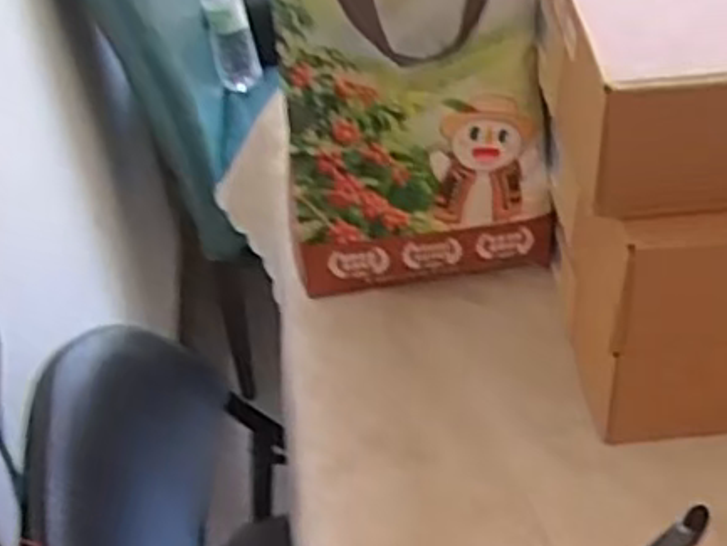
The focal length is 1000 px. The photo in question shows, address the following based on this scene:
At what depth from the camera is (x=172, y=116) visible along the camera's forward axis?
4.203ft

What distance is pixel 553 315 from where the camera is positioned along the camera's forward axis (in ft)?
2.453

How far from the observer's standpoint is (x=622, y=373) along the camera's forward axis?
0.590 metres

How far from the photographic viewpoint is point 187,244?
1.414m

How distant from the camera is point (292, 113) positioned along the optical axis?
0.686 meters

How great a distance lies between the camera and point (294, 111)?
68.5 cm

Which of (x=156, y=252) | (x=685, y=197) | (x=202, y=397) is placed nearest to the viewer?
(x=685, y=197)

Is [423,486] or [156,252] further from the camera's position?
[156,252]

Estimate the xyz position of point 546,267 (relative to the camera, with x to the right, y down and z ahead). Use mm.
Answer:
(138, -4, 750)

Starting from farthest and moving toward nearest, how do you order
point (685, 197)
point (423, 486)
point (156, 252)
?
1. point (156, 252)
2. point (423, 486)
3. point (685, 197)

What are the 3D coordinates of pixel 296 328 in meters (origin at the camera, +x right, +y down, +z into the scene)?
(-0.049, 0.041, 0.739)

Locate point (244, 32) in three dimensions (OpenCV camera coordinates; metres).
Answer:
(-0.183, -0.370, 1.569)

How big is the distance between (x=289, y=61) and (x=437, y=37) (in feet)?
0.336

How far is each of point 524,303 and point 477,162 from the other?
4.68 inches

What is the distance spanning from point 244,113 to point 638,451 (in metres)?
1.107

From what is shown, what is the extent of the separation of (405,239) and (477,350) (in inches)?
3.80

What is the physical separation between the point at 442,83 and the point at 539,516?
0.955ft

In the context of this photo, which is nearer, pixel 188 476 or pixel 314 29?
pixel 314 29

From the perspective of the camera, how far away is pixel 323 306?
2.445 ft

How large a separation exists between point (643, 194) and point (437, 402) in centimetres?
20.9

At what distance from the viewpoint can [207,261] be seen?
1.431 m

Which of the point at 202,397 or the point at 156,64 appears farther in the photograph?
the point at 156,64

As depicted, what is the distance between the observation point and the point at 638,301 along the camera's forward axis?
0.552 meters
